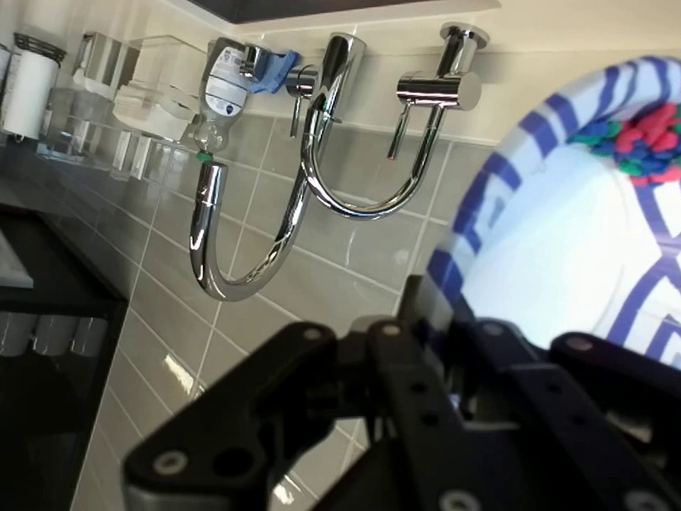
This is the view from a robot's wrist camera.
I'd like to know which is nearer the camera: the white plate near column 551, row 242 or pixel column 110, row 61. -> the white plate near column 551, row 242
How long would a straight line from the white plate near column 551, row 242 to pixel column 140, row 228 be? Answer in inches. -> about 49.3 inches
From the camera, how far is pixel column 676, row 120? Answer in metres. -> about 0.163 metres
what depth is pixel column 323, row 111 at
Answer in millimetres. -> about 715 millimetres
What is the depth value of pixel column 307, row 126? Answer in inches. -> about 26.4 inches
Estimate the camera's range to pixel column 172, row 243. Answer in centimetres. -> about 115.0 centimetres
